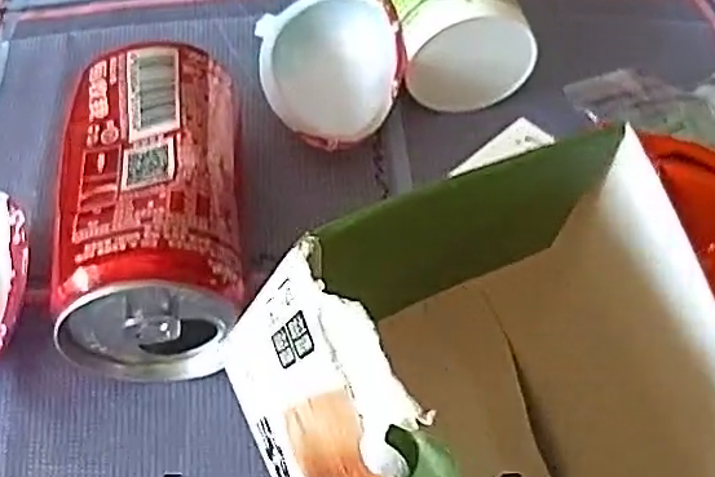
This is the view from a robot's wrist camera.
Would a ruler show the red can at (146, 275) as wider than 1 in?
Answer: Yes.
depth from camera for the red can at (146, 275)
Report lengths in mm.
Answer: Around 192 mm.
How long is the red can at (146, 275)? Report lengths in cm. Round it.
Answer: Around 10 cm.
